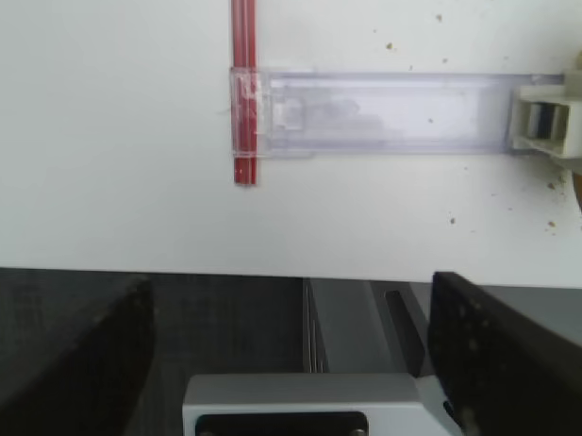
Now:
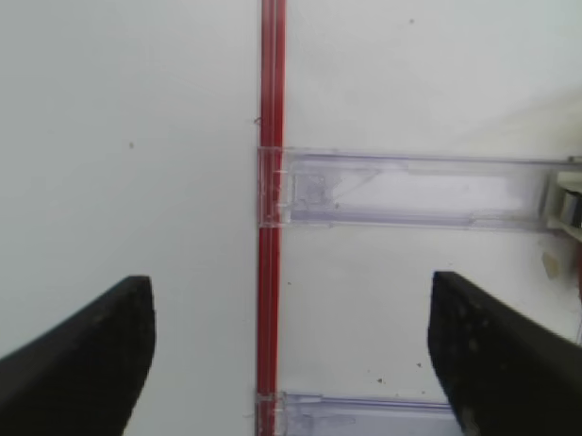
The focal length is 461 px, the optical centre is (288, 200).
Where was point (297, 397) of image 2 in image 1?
[284, 78]
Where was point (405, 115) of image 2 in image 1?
out of view
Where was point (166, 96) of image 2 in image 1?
out of view
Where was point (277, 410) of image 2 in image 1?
[260, 98]
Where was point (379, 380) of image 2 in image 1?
[389, 45]
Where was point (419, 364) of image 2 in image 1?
[439, 16]
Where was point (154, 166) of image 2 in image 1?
out of view
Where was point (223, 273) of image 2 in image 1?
out of view
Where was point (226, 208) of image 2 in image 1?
out of view
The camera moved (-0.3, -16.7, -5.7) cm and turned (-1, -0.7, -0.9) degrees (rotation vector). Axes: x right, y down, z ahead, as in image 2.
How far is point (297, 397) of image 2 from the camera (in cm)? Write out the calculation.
Match in image 1: (284, 78)
Lens distortion: small
Without the rotation = (284, 78) rotated by (1, 0.7, 0.9) degrees = (292, 69)
Shift in y = 69 - 397 = -328 px
Pixels from centre = 69 - 200 = -131 px
Depth = (focal length * move down - pixels from centre * move ahead) / shift = (461 * (-16.7) - (-131) * (-5.7)) / (-328) = (-7698.7 - 746.7) / (-328) = -8445.4 / (-328) = 25.7 cm
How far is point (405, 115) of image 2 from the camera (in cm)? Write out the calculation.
Match in image 1: out of view, so can't triangulate
Estimated depth ≈ 20.8 cm
